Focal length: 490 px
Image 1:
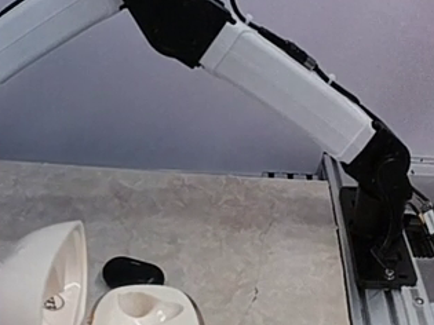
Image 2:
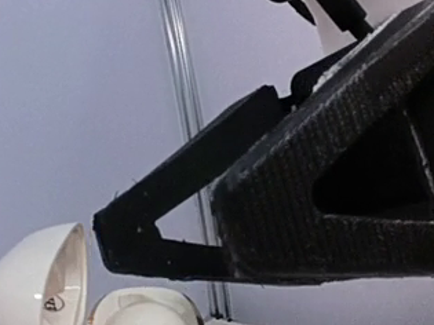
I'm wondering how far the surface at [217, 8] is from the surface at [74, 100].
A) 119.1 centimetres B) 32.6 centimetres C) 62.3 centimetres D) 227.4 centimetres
B)
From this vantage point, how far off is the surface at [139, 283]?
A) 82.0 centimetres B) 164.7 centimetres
A)
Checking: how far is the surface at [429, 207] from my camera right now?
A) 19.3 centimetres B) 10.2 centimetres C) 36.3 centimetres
B)
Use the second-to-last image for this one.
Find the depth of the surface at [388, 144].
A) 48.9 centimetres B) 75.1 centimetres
A)
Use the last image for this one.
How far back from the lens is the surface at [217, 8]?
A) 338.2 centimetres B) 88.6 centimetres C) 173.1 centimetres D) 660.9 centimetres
B)
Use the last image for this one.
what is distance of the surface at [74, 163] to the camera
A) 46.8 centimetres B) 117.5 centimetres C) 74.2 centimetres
C)
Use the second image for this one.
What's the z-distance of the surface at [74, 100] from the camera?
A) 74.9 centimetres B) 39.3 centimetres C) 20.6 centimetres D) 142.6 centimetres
A)
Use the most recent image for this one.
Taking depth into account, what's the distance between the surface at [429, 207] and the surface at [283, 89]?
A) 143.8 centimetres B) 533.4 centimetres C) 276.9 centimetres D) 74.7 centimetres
D)
